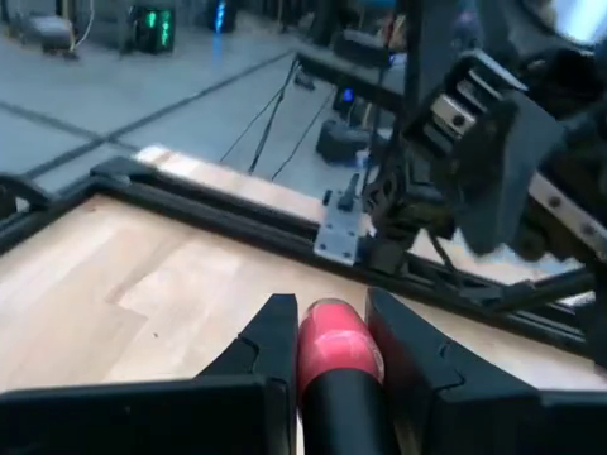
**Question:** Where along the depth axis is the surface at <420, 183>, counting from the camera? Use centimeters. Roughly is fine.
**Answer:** 43 centimetres or so.

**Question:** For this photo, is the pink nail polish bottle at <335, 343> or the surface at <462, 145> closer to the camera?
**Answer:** The pink nail polish bottle at <335, 343> is in front.

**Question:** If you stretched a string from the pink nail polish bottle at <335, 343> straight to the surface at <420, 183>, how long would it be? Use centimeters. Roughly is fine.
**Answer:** 37 centimetres

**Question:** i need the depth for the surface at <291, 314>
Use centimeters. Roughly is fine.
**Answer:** Close to 9 centimetres.

